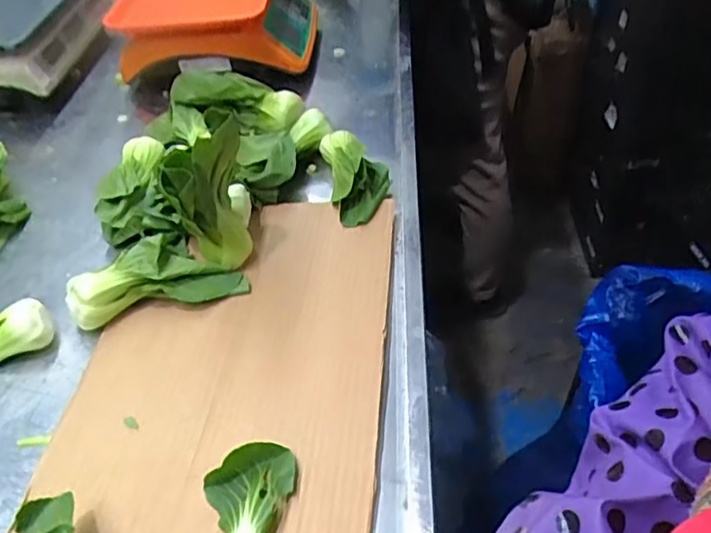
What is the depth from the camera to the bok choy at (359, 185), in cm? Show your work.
Edges: (342, 130), (365, 224)
True span across the line of sight ≈ 11.6 cm
Span in the image = √((365 − 342)² + (224 − 130)²) = 97 px
Focal length ≈ 610 px
Depth = focal length × true span ÷ span in the image = 610 × 11.6 ÷ 97 = 72.9 cm
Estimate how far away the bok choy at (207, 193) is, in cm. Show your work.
Edges: (220, 125), (237, 269)
True span across the line of sight ≈ 14.7 cm
Span in the image = √((237 − 220)² + (269 − 125)²) = 145 px
Depth = focal length × true span ÷ span in the image = 610 × 14.7 ÷ 145 = 61.8 cm
